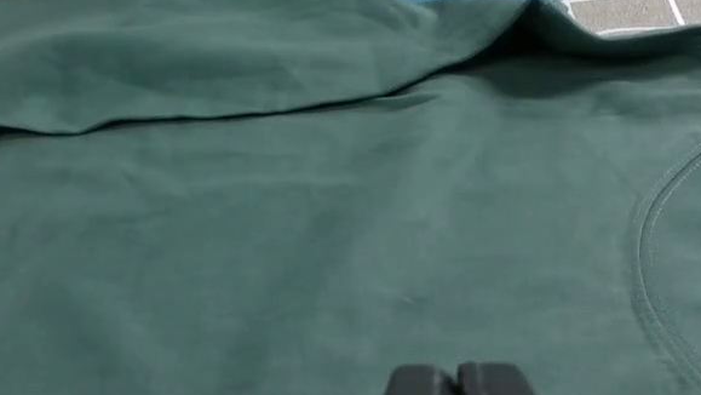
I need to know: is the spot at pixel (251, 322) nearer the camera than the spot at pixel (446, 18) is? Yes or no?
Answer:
yes
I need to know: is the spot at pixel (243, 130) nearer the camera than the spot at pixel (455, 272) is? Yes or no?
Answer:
no
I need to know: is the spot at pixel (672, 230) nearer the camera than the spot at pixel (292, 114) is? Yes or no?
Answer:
yes
